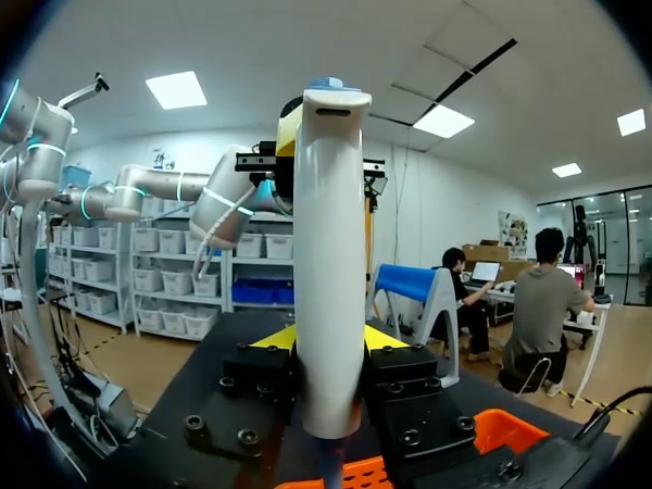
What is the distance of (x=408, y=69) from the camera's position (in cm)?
146.9

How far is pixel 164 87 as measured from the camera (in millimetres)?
1462

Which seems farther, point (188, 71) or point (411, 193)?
point (411, 193)

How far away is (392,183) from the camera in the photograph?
3.00 m

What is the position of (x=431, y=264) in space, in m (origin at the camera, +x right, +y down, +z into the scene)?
(1.546, 0.295, 3.100)

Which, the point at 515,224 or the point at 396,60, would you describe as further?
the point at 515,224

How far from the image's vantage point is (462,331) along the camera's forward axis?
2033 mm

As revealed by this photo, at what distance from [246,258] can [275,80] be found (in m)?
1.76

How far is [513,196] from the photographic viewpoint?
362.7 centimetres

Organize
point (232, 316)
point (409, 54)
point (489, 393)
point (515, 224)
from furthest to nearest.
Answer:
point (515, 224) → point (409, 54) → point (232, 316) → point (489, 393)

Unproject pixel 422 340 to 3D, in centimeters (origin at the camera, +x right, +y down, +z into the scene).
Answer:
(17.6, 17.7, 37.0)

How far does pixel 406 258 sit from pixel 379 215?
0.70 m

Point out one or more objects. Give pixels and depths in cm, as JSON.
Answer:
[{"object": "fat white plastic pipette", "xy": [329, 261], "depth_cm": 7.3}]

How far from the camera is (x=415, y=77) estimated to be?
156.5cm

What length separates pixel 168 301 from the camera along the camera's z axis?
2.20 meters

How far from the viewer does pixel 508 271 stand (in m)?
2.43

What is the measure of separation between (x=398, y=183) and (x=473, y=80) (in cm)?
179.6

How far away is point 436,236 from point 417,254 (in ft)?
1.45
